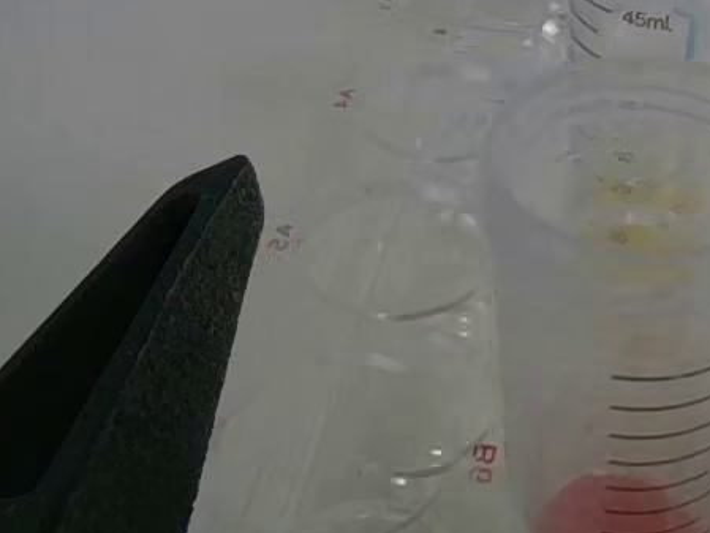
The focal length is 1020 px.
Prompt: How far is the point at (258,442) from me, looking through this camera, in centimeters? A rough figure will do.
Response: Roughly 23 cm.

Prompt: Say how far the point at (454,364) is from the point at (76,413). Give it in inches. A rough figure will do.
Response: Around 6 in, point to point.

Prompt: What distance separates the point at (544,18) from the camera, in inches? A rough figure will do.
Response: 14 in, roughly.

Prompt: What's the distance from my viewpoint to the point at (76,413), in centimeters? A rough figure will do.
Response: Roughly 9 cm.

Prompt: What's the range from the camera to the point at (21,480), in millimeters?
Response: About 87 mm.

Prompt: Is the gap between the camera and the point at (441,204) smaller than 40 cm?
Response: Yes

